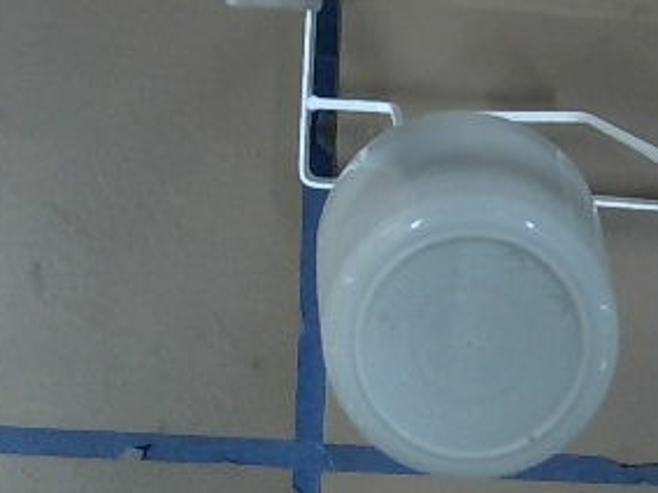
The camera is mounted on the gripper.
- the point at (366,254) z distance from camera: 20.5 cm
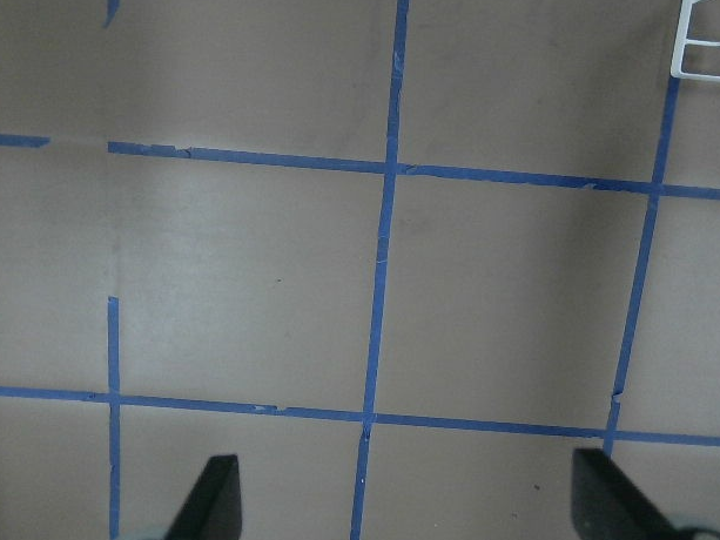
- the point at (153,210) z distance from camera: 49.3 cm
